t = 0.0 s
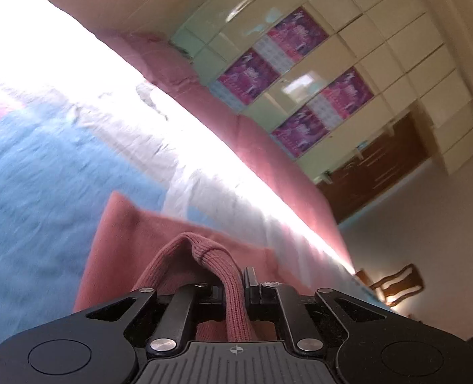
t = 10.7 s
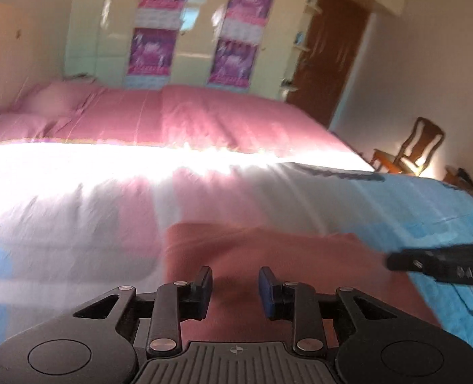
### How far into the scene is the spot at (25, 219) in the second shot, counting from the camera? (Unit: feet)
Approximately 0.7 feet

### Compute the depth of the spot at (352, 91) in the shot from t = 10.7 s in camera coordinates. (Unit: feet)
Approximately 9.1 feet

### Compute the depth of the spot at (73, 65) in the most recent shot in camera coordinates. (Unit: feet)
Approximately 5.2 feet

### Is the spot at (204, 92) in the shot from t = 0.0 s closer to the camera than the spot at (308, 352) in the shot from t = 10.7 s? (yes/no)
No

